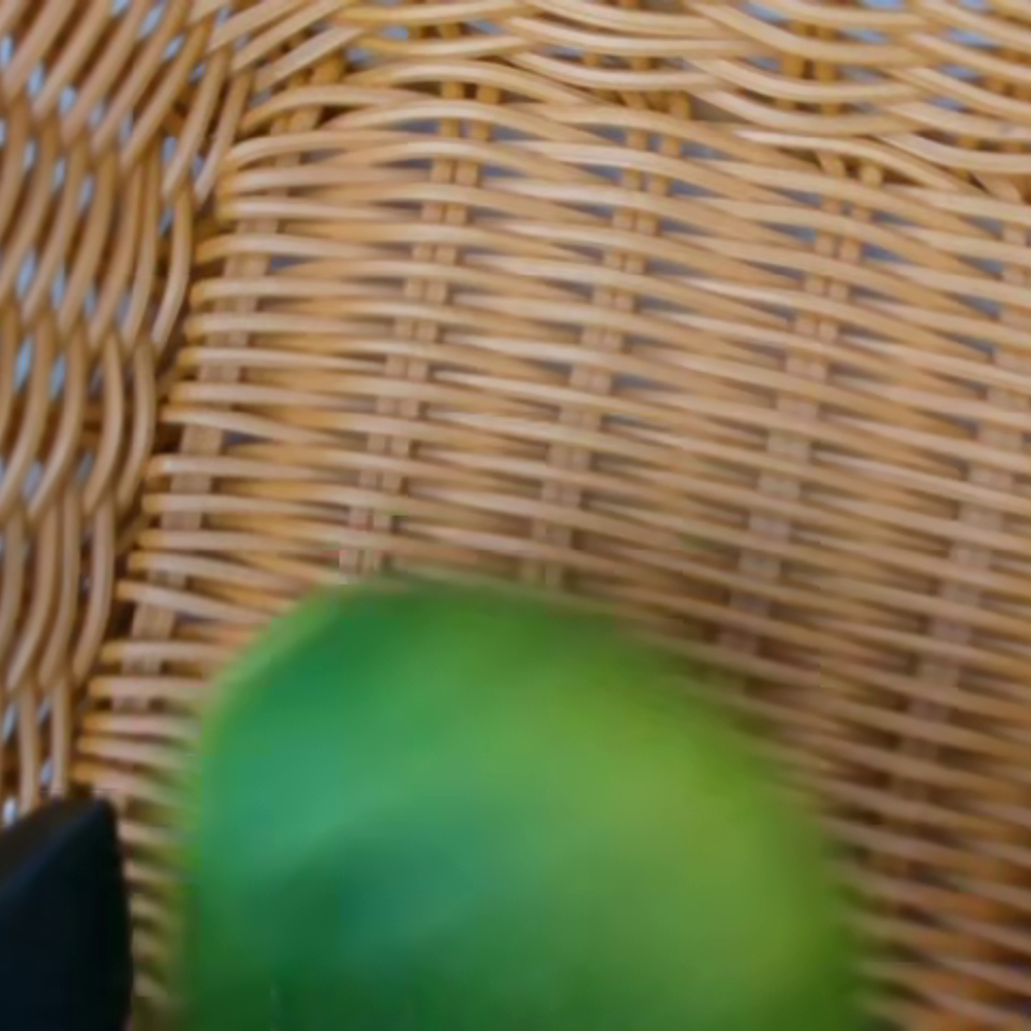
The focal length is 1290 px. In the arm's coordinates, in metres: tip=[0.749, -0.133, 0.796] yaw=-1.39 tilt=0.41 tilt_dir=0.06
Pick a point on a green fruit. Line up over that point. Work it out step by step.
Green fruit: at (505, 825)
Spot straight below the gripper: (593, 857)
Gap right in the picture ≈ -0.008 m
Gap up in the picture ≈ 0.007 m
Picture right, in the arm's axes = (cos(yaw), sin(yaw)) = (cos(-1.39), sin(-1.39)) = (0.180, -0.984)
Picture up, in the arm's axes = (-sin(yaw), cos(yaw)) = (0.984, 0.180)
Move = gap right × picture right + gap up × picture up = -0.008 × (0.180, -0.984) + 0.007 × (0.984, 0.180) = (0.005, 0.009) m
Goal = tip + move = (0.749, -0.133) + (0.005, 0.009) = (0.754, -0.124) m
Distance to move = √(0.005² + 0.009²) = 0.010 m
Lined up to begin with (within 0.02 m)? 0.010 < 0.02, so yes
